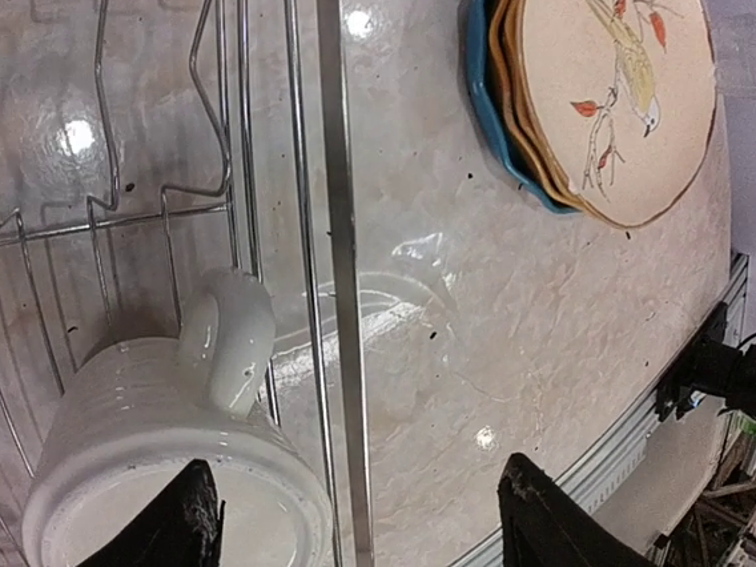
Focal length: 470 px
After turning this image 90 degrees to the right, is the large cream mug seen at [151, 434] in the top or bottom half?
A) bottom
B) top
B
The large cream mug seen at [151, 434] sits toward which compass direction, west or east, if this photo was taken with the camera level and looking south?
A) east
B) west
A
